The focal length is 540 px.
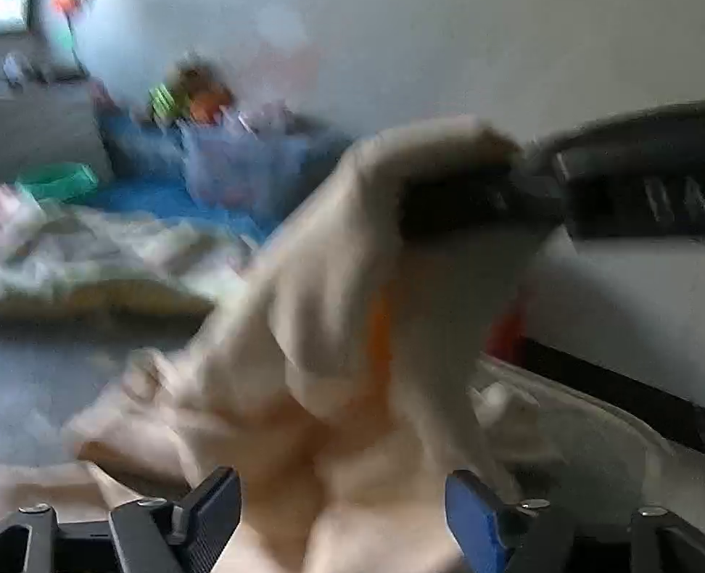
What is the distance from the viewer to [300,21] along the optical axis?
1.632m

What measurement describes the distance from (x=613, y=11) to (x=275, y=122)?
1014 mm

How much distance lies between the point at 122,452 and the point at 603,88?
1.436 m

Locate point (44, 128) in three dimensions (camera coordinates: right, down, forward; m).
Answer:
(-1.103, -0.605, 1.669)

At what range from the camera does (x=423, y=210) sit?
6.19 inches

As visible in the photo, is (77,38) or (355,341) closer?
(355,341)

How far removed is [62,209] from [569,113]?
50.83 inches

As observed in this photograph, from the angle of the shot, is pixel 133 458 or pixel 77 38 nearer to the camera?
pixel 133 458

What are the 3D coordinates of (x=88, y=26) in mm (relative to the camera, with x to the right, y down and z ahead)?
(-1208, -1252, 2094)

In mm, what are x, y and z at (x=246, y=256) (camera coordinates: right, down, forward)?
(-98, -29, 495)

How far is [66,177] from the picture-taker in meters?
1.565

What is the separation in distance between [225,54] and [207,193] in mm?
579

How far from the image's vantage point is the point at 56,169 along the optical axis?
5.322 ft

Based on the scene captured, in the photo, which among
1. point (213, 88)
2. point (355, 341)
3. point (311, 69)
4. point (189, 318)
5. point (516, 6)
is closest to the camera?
point (355, 341)

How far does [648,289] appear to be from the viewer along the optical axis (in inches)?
53.56

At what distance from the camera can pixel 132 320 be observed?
393 mm

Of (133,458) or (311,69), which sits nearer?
(133,458)

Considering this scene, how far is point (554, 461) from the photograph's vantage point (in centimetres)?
30.4

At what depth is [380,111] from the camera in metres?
1.609

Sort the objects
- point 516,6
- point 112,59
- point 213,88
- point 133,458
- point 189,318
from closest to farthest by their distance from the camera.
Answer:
point 133,458, point 189,318, point 516,6, point 213,88, point 112,59

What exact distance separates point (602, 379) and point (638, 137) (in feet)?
5.169

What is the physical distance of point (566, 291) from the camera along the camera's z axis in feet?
4.877

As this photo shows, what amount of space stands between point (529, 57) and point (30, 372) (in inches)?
56.09
